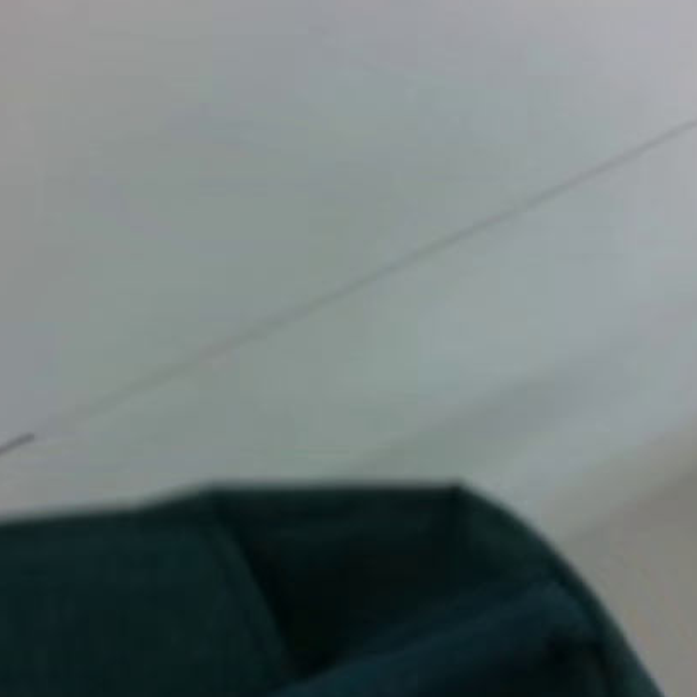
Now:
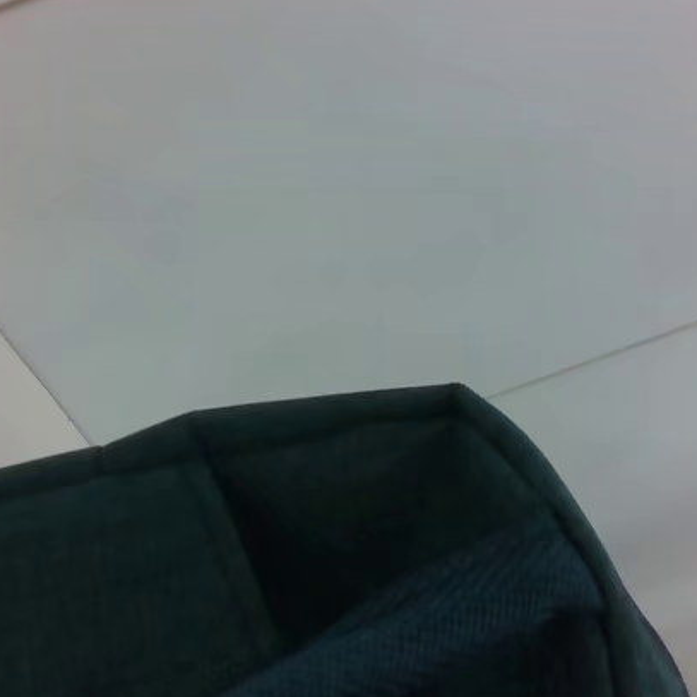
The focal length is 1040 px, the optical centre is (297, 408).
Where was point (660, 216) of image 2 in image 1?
[288, 197]
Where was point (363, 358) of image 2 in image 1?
[22, 354]
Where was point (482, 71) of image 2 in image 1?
[70, 78]
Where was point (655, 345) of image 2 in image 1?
[314, 309]
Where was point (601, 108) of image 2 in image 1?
[204, 105]
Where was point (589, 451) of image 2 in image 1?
[277, 408]
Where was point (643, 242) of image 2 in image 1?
[278, 221]
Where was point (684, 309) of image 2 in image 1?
[333, 275]
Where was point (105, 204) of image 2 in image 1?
out of view
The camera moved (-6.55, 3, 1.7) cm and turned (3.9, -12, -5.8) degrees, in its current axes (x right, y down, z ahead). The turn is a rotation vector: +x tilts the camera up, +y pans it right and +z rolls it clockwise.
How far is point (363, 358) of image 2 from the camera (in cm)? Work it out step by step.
In image 1: (22, 354)
Lens distortion: small
With the camera's turn undone = (22, 354) rotated by (-3.9, 12, 5.8) degrees = (249, 410)
Shift in x = 249 - 363 = -114 px
Pixels from centre = 249 - 297 = -48 px
Depth = (focal length · move right - pixels from centre · move ahead) / shift = (1040 · (-6.55) - (-48) · 1.7) / (-114) = (-6812 - (-81.6)) / (-114) = -6730.4 / (-114) = 59.0 cm
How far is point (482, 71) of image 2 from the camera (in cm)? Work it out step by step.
In image 1: (70, 78)
Lens distortion: small
With the camera's turn undone = (70, 78) rotated by (-3.9, 12, 5.8) degrees = (323, 151)
Shift in x = 323 - 482 = -159 px
Pixels from centre = 323 - 297 = 26 px
Depth = (focal length · move right - pixels from centre · move ahead) / shift = (1040 · (-6.55) - 26 · 1.7) / (-159) = (-6812 - 44.2) / (-159) = -6856.2 / (-159) = 43.1 cm
